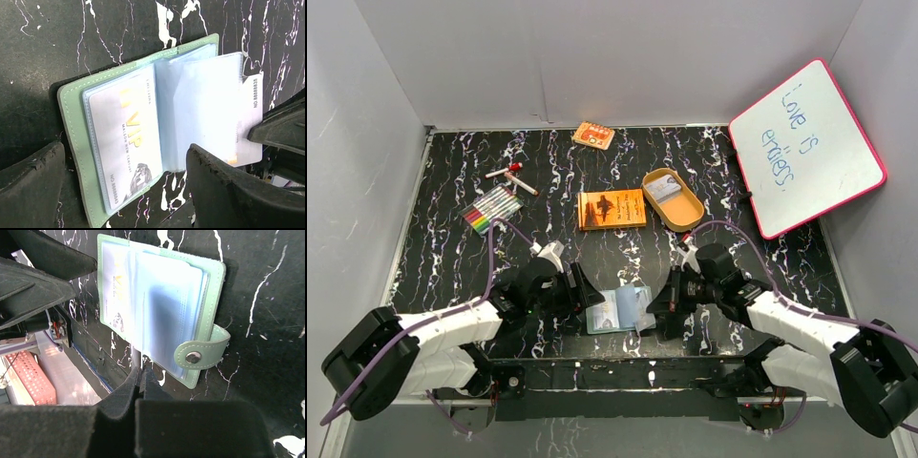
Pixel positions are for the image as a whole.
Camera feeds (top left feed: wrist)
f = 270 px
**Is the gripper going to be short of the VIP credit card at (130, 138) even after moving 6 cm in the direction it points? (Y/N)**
N.

